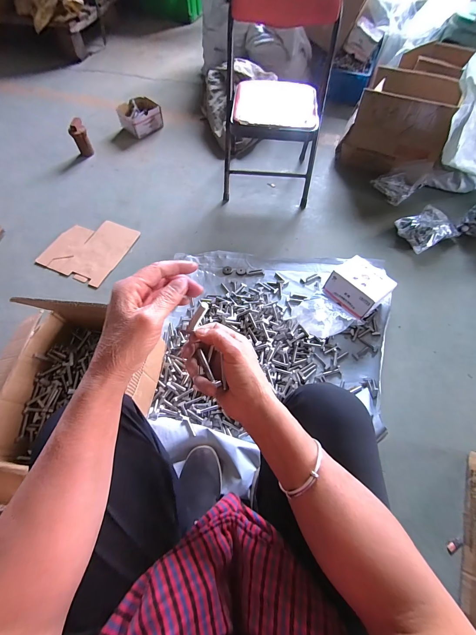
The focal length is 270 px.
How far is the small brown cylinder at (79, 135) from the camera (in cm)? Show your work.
Opposite edges: (72, 119), (92, 156)
True span ≈ 17.7 cm
Apparent span = sqrt((92 - 72)^2 + (156 - 119)^2) = 42 px
Distance = focal length * true span / apparent span = 270 * 17.7 / 42 = 113.8 cm
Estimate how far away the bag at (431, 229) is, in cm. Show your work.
Opposite edges: (400, 237), (446, 216)
True span ≈ 18.0 cm
Apparent span = sqrt((446 - 400)^2 + (237 - 216)^2) = 51 px
Distance = focal length * true span / apparent span = 270 * 18.0 / 51 = 95.3 cm
